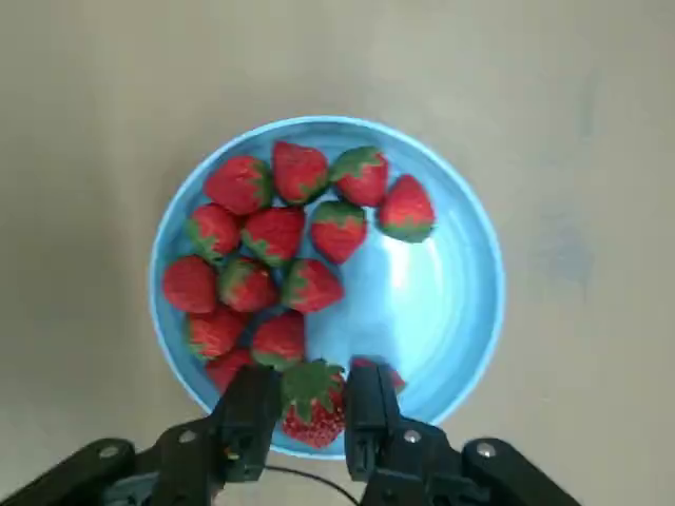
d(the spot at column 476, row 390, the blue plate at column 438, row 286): 8cm
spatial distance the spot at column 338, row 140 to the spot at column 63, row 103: 16cm
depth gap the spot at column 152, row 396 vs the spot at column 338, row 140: 5cm
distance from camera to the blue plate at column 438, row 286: 24cm
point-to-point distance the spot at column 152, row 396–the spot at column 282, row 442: 10cm
